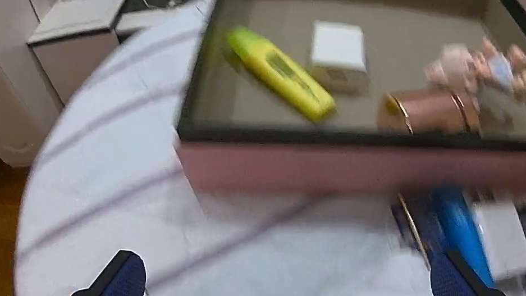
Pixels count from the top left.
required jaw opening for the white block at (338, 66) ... 0.041 meters
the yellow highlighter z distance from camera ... 0.252 meters
